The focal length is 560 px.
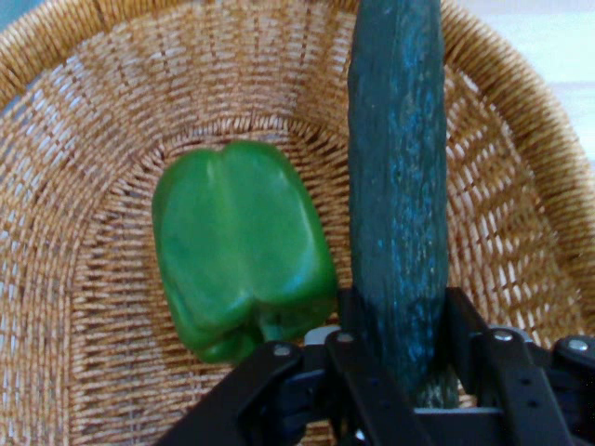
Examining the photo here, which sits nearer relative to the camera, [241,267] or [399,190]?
[399,190]

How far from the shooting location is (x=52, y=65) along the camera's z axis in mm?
249

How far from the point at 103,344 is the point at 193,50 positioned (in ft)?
0.48

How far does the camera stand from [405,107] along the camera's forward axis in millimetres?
163

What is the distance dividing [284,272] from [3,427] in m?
0.13

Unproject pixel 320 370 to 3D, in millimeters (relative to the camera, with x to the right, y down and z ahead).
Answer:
(5, 35, 135)

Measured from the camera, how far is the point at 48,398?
0.24 meters

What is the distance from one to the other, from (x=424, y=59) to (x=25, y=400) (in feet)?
0.68

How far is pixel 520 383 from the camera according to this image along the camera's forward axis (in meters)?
0.11

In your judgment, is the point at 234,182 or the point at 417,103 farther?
the point at 234,182

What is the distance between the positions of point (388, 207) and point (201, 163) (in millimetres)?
93

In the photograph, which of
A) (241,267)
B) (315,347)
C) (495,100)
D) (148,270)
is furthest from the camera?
(148,270)

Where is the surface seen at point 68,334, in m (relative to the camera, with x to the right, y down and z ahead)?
(-0.102, 0.050, 0.253)

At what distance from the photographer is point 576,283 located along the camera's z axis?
0.21 meters

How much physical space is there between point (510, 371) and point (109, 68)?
22.5 centimetres

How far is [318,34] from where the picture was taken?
0.904 ft

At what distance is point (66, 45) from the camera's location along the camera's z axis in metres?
0.25

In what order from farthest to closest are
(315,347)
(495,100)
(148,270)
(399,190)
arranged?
(148,270)
(495,100)
(399,190)
(315,347)

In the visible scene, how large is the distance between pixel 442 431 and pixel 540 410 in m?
0.02

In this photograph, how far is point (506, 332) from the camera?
0.452ft

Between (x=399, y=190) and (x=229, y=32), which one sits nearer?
(x=399, y=190)

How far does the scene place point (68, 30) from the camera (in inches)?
9.61

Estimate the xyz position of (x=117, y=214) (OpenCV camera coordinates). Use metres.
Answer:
(-0.088, -0.004, 0.276)
